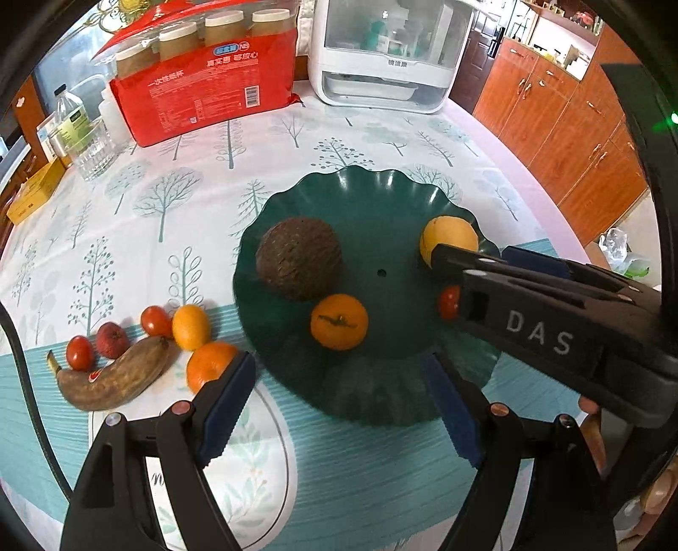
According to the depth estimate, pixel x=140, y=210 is 24.0 centimetres from the camera.
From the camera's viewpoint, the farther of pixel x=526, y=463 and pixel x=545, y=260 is pixel x=526, y=463.
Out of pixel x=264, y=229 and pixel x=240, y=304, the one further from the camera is pixel x=264, y=229.
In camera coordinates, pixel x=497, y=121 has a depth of 138.7 centimetres.
